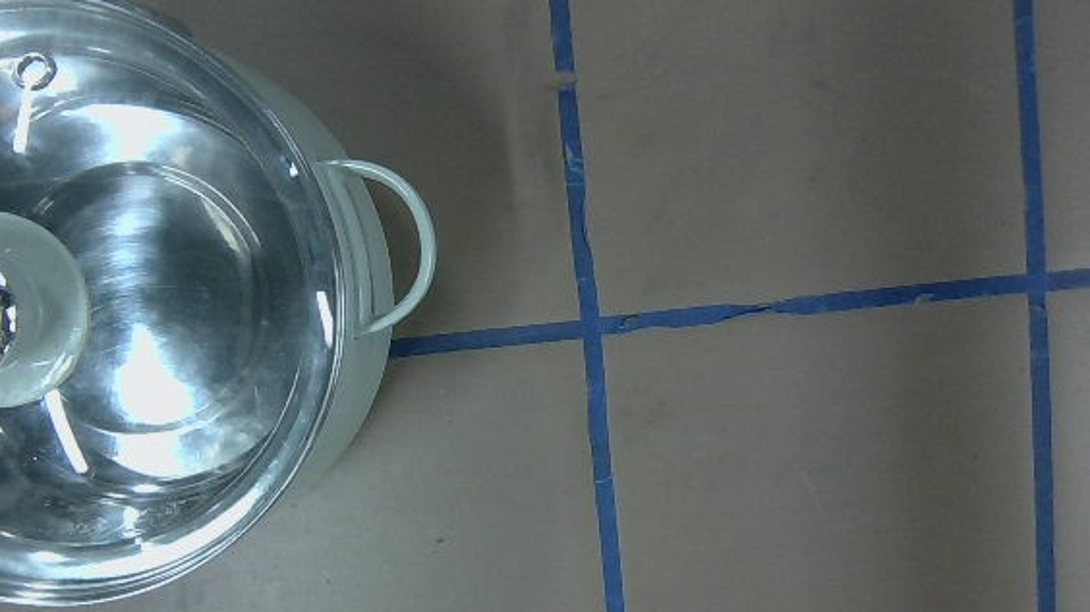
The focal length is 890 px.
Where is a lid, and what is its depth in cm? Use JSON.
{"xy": [55, 111], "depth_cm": 38.9}
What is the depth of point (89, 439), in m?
0.420
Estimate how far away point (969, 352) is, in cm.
47.4
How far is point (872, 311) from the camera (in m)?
0.473
